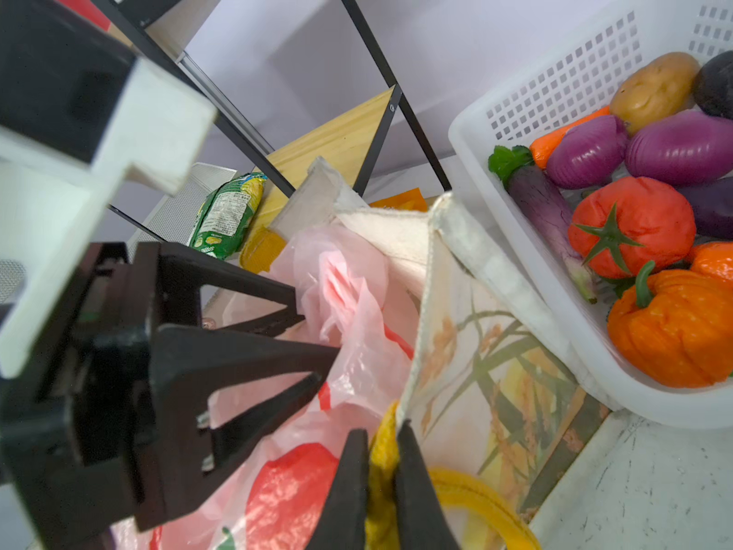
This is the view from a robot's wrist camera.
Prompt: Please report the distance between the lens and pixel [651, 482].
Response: 19.9 cm.

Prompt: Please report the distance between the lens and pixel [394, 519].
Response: 7.7 cm.

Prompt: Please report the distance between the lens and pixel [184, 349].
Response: 9.8 cm.

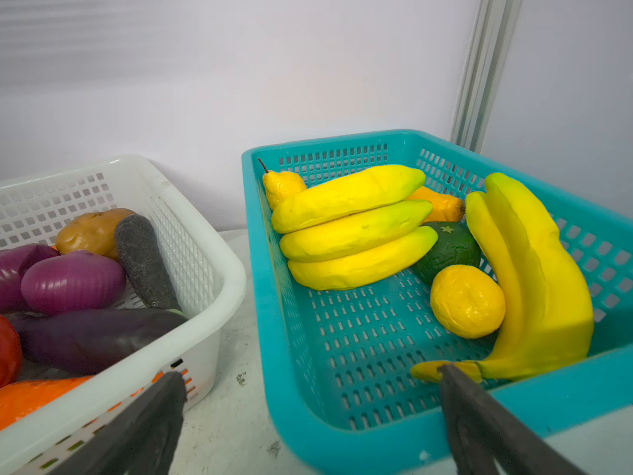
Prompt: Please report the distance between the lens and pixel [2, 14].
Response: 26.6 cm.

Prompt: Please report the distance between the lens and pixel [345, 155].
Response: 38.6 cm.

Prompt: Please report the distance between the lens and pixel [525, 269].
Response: 20.8 cm.

